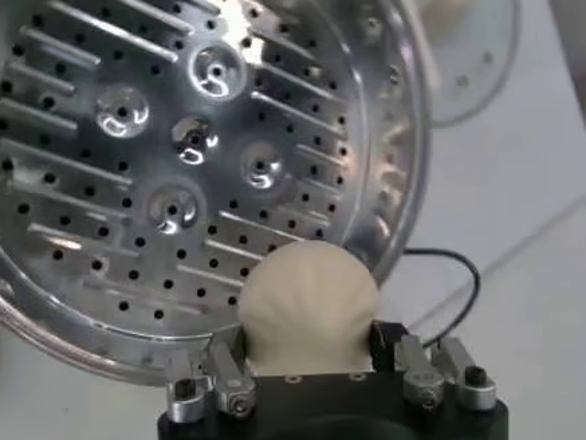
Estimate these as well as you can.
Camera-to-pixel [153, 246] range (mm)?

309 millimetres.

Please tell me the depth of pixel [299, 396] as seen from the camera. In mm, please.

Approximately 149 millimetres.

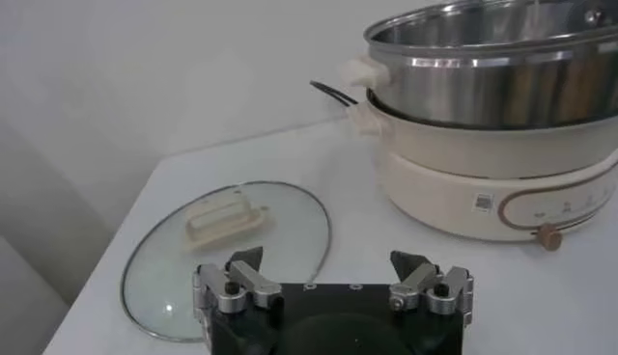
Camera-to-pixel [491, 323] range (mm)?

285 millimetres.

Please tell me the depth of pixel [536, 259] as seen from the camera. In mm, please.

Approximately 331 millimetres.

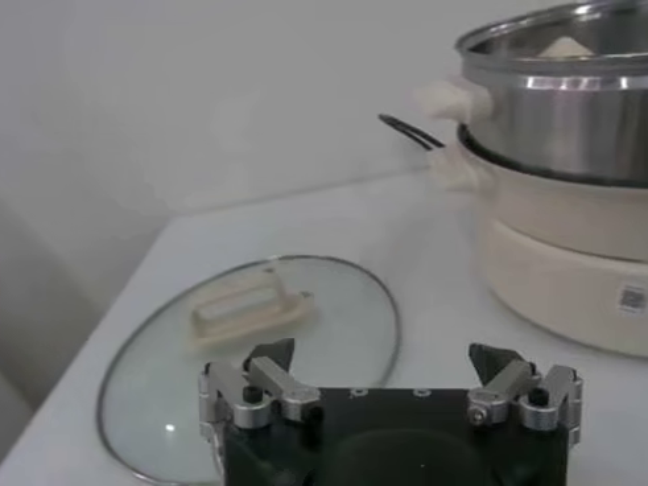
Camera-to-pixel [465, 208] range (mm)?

556 millimetres.

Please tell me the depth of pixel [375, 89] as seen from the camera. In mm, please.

Approximately 619 millimetres.

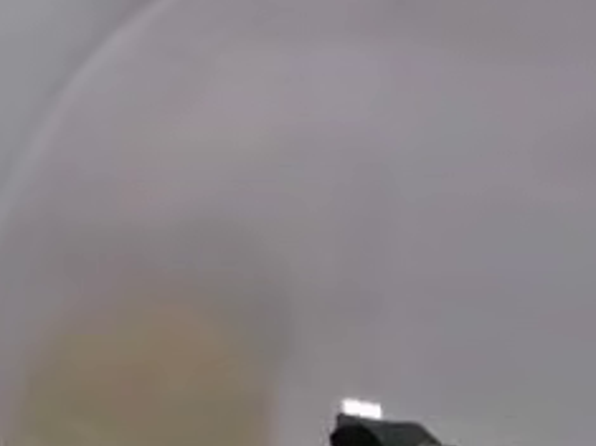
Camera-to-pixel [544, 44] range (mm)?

286 millimetres.

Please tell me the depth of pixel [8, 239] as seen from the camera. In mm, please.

Approximately 246 millimetres.

